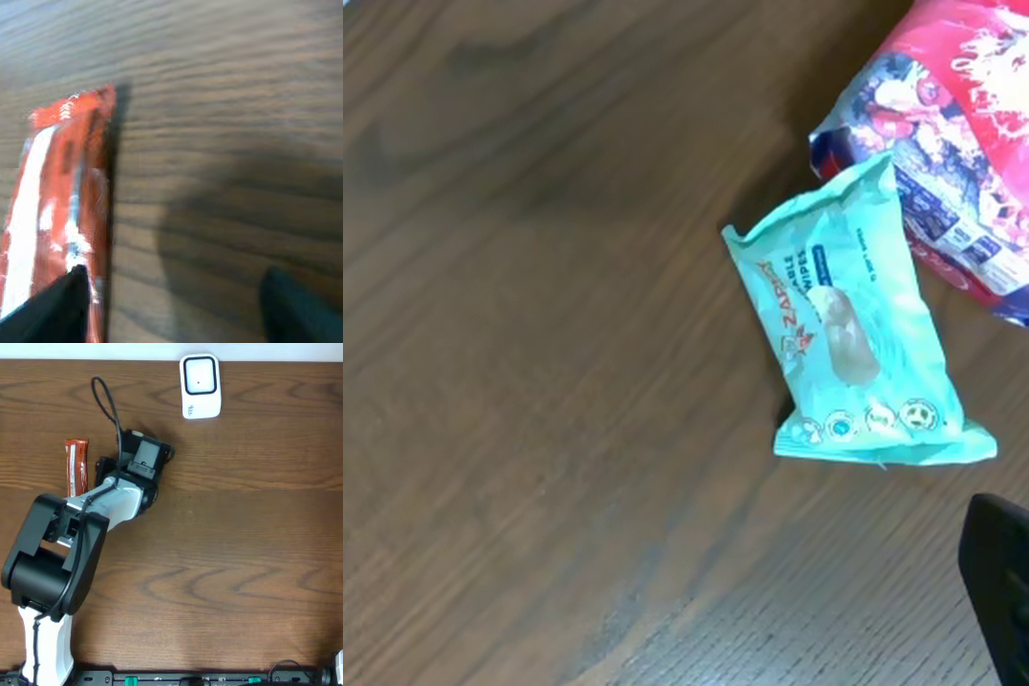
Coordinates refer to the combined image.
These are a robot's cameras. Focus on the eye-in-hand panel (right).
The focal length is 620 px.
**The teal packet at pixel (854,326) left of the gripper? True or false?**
False

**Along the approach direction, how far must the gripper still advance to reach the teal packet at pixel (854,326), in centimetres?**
15.3

